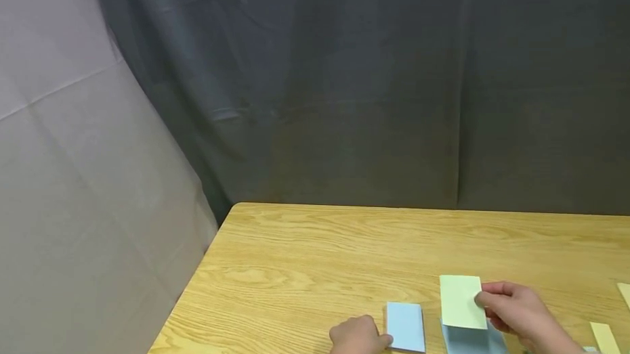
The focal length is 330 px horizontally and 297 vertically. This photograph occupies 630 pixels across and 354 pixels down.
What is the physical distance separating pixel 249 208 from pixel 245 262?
18.6cm

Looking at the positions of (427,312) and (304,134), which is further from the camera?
(304,134)

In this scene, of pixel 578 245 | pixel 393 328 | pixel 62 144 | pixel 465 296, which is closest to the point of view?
pixel 62 144

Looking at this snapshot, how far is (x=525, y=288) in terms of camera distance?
478mm

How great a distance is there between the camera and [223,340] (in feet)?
1.996

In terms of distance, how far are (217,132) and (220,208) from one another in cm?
27.4

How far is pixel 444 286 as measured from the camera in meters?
0.523

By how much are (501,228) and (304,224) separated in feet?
1.248

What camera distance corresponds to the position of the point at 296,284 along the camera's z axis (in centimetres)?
67.2

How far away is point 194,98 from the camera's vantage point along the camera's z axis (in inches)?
27.27

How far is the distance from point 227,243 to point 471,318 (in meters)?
0.517

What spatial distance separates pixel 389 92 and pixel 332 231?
35.2 cm

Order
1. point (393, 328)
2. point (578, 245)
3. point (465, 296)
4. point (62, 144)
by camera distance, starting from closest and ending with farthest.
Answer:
1. point (62, 144)
2. point (465, 296)
3. point (393, 328)
4. point (578, 245)

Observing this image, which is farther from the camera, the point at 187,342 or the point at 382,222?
the point at 382,222

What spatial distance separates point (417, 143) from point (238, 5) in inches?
16.85

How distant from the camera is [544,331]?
41.4 centimetres

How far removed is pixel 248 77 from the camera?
641 mm

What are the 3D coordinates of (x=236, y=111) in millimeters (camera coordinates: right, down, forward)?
(-171, -160, 700)

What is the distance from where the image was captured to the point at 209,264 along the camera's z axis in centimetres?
76.2

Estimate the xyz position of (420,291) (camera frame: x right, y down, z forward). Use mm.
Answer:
(174, 216, 618)

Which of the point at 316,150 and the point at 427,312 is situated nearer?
the point at 427,312

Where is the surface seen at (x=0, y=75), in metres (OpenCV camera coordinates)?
(-0.362, -0.130, 0.322)

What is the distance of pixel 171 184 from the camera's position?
2.060ft
